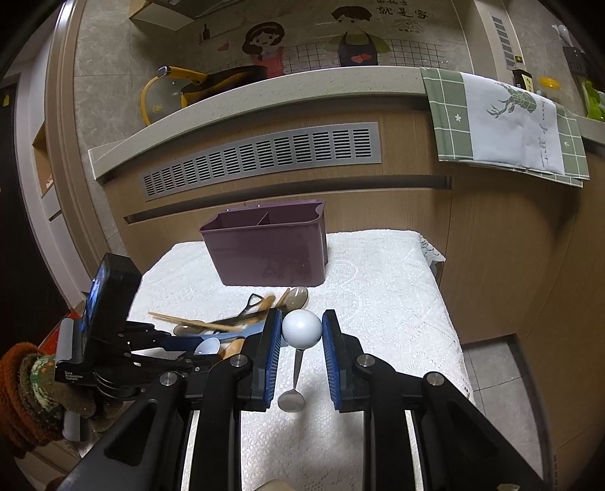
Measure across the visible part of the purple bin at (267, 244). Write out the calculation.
Real span ≈ 13.3 cm
Opposite edges: (261, 204), (266, 285)
Span in pixels = √((266 − 261)² + (285 − 204)²) = 81 px
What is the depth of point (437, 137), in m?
0.304
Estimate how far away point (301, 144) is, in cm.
40.3
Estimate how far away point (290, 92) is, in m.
0.333
